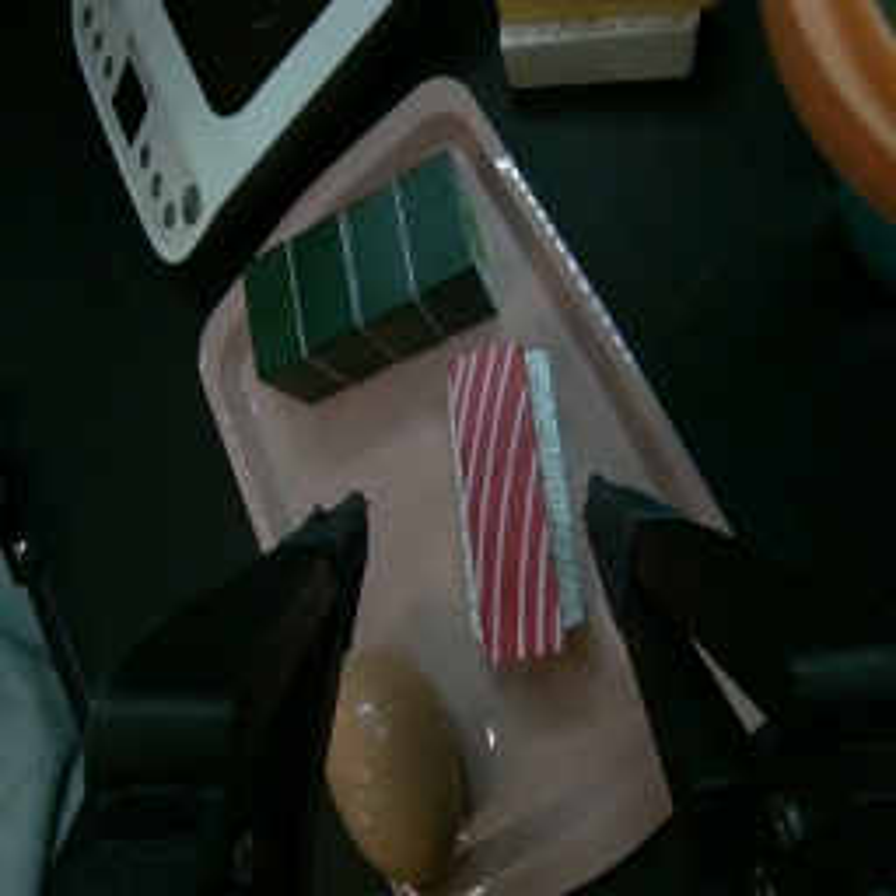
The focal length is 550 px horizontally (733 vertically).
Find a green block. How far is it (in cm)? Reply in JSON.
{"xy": [439, 225], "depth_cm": 18.0}
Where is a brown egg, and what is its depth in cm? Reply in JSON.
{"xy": [393, 768], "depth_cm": 16.2}
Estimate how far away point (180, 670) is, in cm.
7.6
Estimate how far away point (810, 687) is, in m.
0.072
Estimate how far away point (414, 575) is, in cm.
21.2
